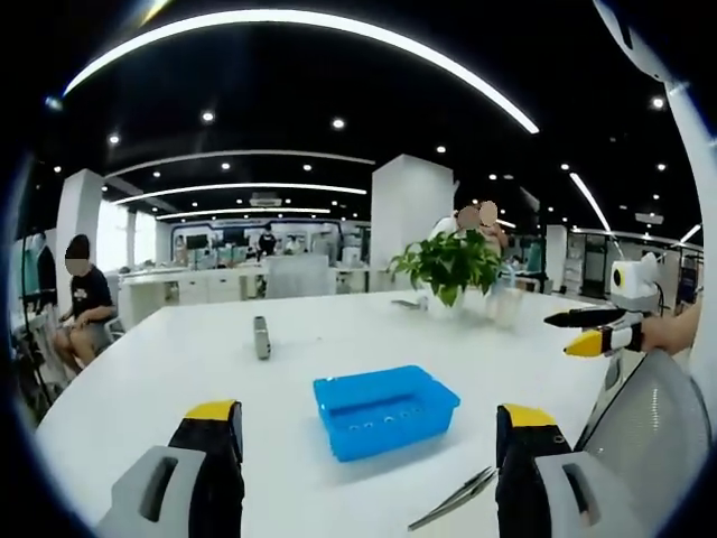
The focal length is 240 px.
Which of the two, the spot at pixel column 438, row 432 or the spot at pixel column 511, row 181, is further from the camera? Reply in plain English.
Of the spot at pixel column 438, row 432 and the spot at pixel column 511, row 181, the one farther from the camera is the spot at pixel column 511, row 181.
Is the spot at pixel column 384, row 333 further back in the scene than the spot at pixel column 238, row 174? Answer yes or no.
no
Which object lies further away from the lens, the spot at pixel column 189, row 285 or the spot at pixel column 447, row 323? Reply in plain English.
Of the spot at pixel column 189, row 285 and the spot at pixel column 447, row 323, the one farther from the camera is the spot at pixel column 189, row 285.
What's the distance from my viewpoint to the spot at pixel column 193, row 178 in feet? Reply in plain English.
The estimated depth of the spot at pixel column 193, row 178 from the camera is 10.5 feet.
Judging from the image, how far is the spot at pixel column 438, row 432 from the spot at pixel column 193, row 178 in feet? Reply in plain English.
Taking depth into account, the spot at pixel column 438, row 432 and the spot at pixel column 193, row 178 are 16.9 feet apart.
